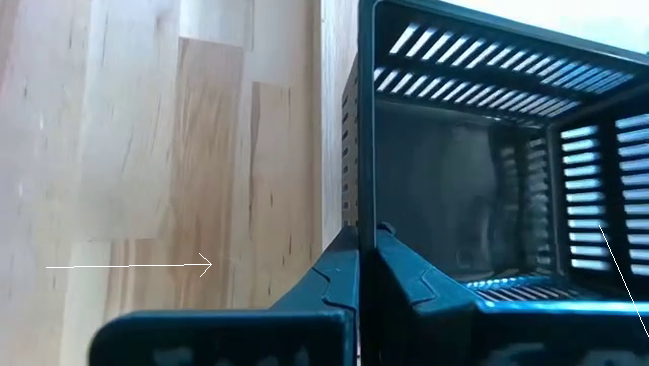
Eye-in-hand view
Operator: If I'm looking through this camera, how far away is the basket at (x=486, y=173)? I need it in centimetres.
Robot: 22.2
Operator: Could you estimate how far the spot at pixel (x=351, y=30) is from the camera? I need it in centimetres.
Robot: 24.2
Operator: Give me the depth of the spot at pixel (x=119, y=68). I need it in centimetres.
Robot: 18.1
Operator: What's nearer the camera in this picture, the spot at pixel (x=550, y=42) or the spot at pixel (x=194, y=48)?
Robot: spot at pixel (x=550, y=42)
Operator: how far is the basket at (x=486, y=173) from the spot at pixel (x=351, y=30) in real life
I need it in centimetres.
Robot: 14.0
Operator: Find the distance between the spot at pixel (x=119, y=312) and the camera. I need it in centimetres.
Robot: 16.9
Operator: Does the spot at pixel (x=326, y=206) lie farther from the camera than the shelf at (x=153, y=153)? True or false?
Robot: true
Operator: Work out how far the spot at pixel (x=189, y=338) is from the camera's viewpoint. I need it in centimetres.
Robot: 3.5
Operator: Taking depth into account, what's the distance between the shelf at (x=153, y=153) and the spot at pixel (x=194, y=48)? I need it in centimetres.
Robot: 6.8
